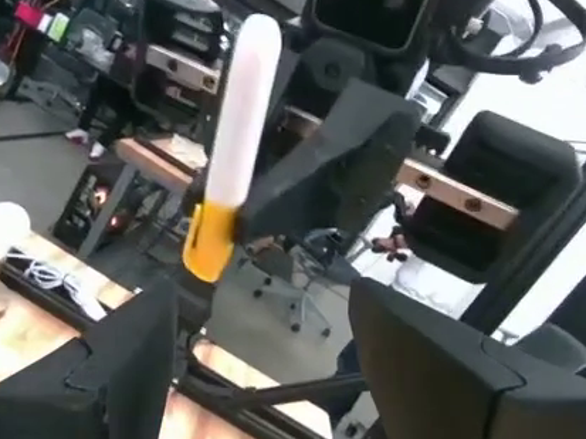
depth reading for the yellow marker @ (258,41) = 4 inches
